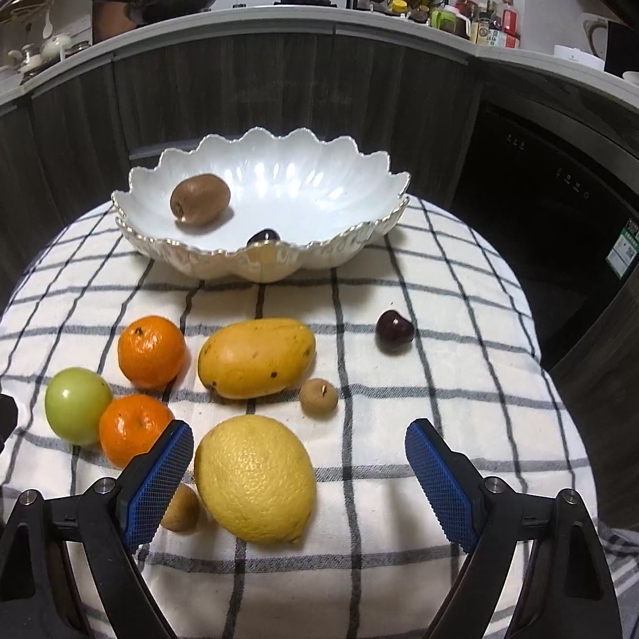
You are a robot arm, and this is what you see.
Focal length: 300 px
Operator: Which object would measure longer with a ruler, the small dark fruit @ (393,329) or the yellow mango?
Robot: yellow mango
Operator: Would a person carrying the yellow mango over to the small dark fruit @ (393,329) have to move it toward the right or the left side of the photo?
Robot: right
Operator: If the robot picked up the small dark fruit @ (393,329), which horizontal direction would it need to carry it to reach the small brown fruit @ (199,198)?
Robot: left
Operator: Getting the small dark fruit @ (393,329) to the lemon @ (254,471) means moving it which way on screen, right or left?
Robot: left
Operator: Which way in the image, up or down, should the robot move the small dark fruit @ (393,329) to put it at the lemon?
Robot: down
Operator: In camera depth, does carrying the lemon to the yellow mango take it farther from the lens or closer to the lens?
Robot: farther
